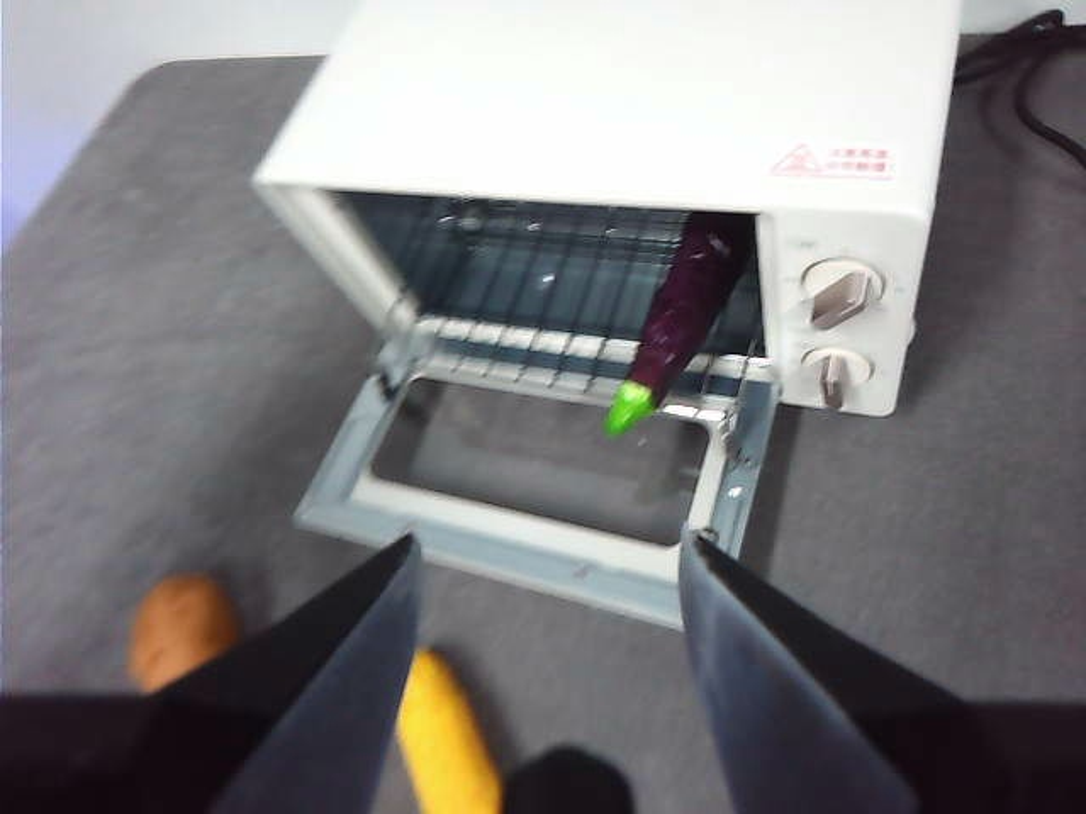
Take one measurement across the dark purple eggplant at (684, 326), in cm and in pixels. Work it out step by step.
Real span ≈ 3.5 cm
Opposite edges: (648, 311), (706, 336)
Span in pixels = sqrt((706 - 648)^2 + (336 - 311)^2) = 63 px
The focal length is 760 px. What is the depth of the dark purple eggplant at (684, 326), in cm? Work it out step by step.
Distance from the camera = focal length * real span / span in pixels = 760 * 3.5 / 63 = 42.2 cm
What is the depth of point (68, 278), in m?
0.78
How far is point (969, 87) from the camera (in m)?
0.60
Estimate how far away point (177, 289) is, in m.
0.73
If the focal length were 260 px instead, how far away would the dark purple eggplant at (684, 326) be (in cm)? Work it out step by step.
Distance from the camera = focal length * real span / span in pixels = 260 * 3.5 / 63 = 14.4 cm
